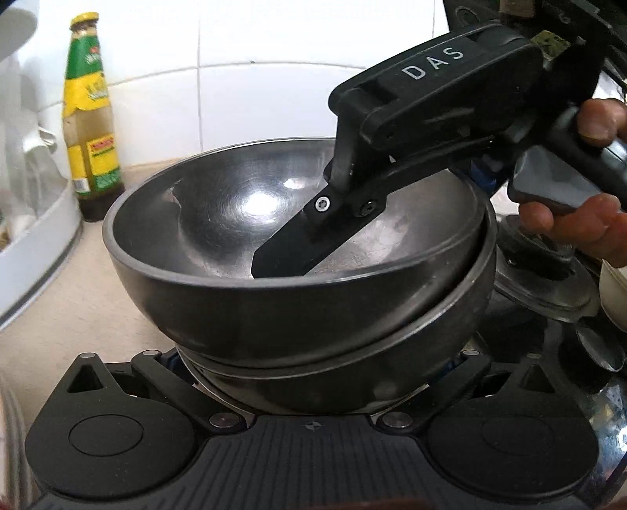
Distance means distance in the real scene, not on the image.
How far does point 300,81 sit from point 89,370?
0.385 m

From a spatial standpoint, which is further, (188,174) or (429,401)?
(188,174)

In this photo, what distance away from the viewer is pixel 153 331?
6.69 inches

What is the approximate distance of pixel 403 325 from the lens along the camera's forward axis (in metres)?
0.064

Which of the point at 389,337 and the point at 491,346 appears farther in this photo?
the point at 491,346

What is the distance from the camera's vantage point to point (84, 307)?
0.582 ft

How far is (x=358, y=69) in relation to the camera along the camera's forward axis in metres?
0.337

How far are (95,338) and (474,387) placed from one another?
0.213m

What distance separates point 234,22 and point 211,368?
392mm

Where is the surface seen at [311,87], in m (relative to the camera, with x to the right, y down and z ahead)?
(-0.001, -0.236, 0.341)

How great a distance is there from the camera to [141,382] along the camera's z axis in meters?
0.078

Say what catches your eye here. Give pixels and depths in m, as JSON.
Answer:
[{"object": "sauce bottle", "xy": [87, 113], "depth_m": 0.221}, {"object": "top bowl", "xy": [219, 220], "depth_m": 0.158}]

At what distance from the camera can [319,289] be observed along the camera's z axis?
0.054m

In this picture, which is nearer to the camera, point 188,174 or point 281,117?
point 188,174

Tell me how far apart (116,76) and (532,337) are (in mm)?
523

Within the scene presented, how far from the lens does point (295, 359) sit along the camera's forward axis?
0.215 feet

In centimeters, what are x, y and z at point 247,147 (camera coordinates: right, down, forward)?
(-3.9, -7.0, 16.3)

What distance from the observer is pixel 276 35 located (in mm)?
290
